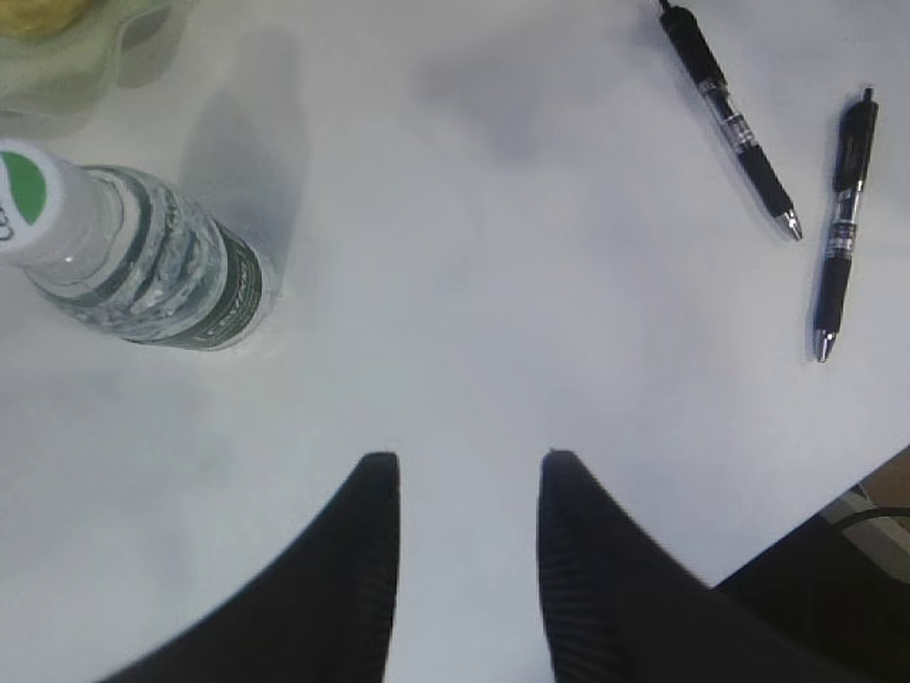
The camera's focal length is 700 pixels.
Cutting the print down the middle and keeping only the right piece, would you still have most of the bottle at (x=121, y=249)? no
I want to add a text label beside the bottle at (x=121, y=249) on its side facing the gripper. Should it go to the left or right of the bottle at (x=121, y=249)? right
